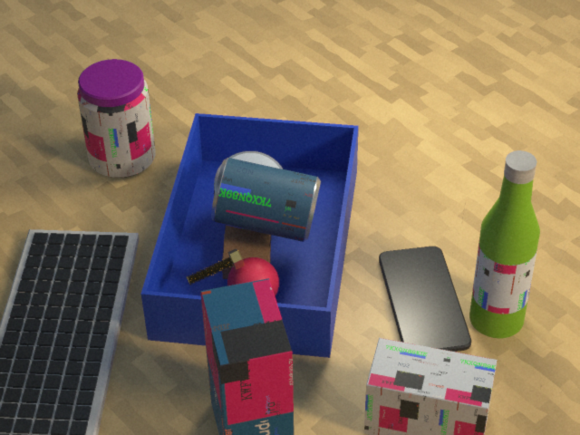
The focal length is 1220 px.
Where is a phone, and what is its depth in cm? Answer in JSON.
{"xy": [424, 298], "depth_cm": 136.1}
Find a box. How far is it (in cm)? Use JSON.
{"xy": [427, 391], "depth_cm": 117.8}
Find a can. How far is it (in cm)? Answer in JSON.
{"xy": [265, 199], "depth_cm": 132.3}
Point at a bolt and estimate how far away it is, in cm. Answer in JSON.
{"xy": [219, 266], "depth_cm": 132.1}
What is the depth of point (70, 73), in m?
1.678
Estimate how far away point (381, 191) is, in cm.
149.9
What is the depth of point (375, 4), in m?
1.785
